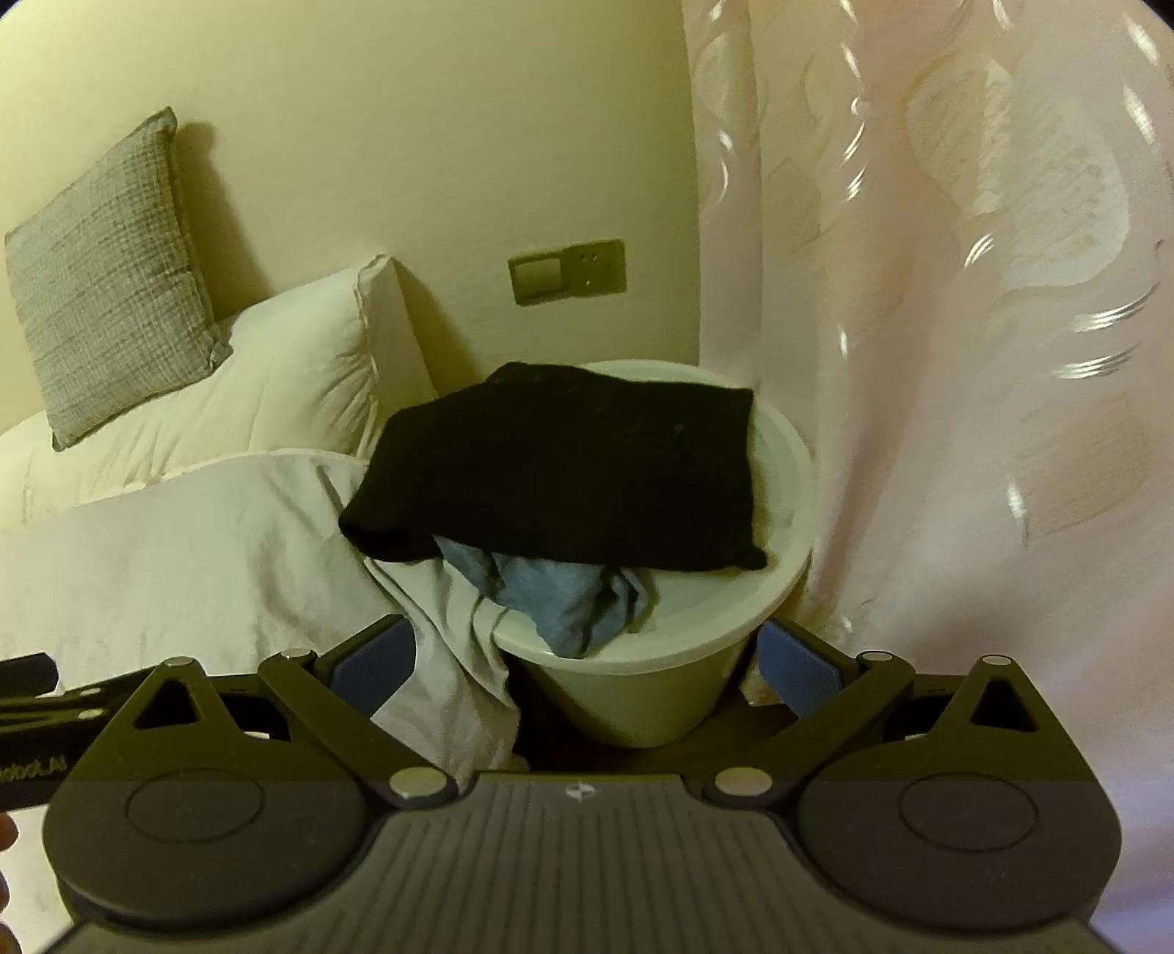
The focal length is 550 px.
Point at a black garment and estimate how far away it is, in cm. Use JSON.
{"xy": [552, 461], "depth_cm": 52.1}
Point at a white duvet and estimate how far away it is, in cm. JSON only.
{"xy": [226, 564], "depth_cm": 48.9}
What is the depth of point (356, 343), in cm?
62.4
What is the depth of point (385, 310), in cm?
66.9
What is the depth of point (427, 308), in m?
0.76
